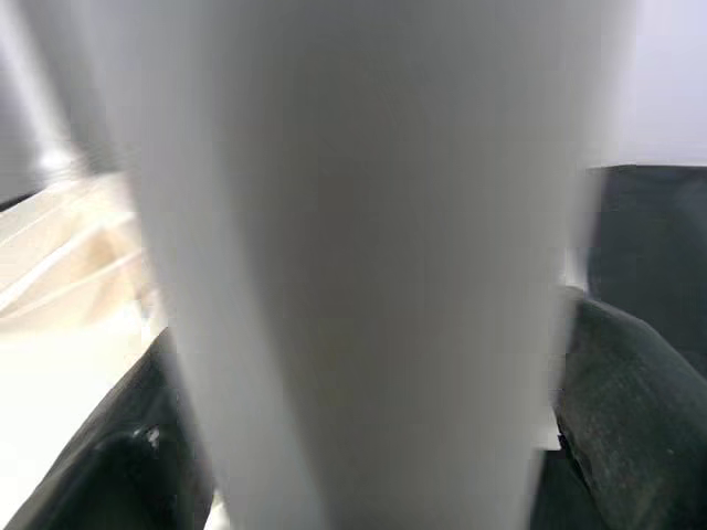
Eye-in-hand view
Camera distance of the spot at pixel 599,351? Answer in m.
It's about 0.064 meters away.
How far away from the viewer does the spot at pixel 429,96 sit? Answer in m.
The camera is 0.050 meters from the spot at pixel 429,96.
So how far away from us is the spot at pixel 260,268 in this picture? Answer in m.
The spot at pixel 260,268 sits about 0.056 meters away.
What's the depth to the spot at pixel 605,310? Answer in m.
0.065 meters or so.
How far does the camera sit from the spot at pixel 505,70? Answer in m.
That's 0.065 meters.
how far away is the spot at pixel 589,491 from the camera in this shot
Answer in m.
The spot at pixel 589,491 sits about 0.068 meters away.
